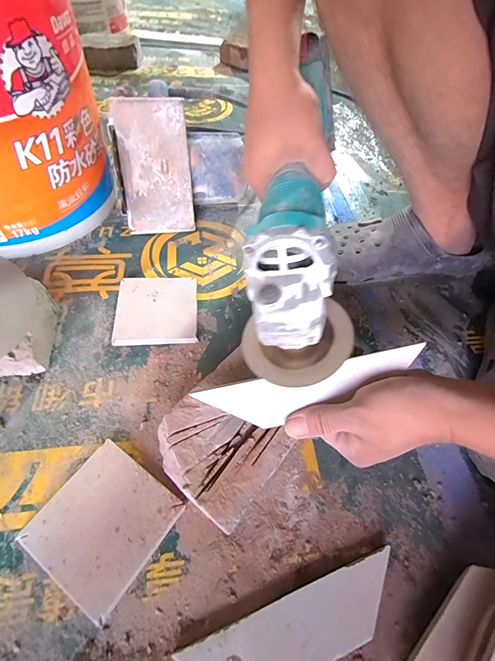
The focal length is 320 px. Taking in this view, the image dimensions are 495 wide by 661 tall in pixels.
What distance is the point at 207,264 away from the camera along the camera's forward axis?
46.8 centimetres

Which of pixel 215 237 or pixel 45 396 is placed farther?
pixel 215 237

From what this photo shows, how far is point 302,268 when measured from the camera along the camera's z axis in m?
0.247

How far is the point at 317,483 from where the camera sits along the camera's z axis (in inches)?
12.35

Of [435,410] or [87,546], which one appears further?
[87,546]

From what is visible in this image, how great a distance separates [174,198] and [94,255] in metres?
0.142

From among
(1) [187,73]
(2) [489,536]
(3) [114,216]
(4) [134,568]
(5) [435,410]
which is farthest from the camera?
(1) [187,73]

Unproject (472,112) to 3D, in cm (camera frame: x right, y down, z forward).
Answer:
(16.7, -16.1, 24.1)

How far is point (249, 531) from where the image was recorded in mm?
289

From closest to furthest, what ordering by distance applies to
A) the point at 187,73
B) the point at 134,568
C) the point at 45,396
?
1. the point at 134,568
2. the point at 45,396
3. the point at 187,73

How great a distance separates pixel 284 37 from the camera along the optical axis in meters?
0.268

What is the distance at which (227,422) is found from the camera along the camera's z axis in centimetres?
29.5

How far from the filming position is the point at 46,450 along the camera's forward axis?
1.031 ft

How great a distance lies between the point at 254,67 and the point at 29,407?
0.388 metres

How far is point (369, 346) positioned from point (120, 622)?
0.358 metres

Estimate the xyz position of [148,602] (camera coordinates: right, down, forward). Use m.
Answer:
(-0.079, 0.216, 0.258)

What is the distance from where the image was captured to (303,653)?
0.788 ft

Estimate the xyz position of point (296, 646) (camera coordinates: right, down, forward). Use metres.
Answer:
(0.036, 0.235, 0.242)

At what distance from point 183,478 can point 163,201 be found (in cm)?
38.5

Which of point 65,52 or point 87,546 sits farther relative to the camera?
point 65,52

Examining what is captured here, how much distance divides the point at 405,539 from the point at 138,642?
0.234 meters

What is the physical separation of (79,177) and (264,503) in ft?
1.494

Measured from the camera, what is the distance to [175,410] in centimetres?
29.9
